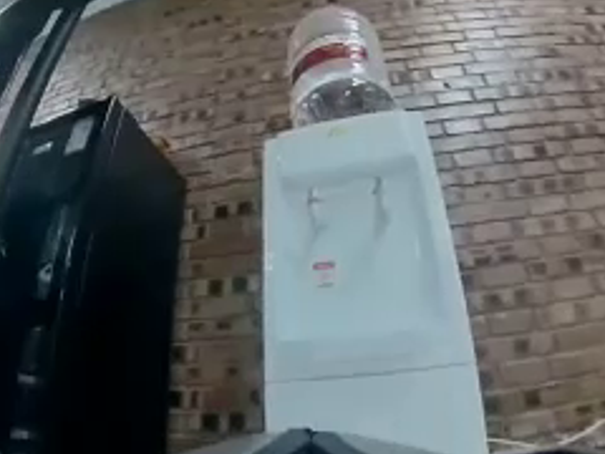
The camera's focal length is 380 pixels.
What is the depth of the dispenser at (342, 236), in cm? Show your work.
True size ≈ 28.6 cm
Opposite edges: (265, 237), (449, 235)
Size in the image = √((449 - 265)² + (237 - 235)²) = 184 px
Depth = focal length × true size / size in the image = 380 × 28.6 / 184 = 59.1 cm
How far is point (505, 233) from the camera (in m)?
0.925
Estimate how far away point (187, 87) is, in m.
1.367
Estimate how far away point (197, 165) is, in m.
1.201
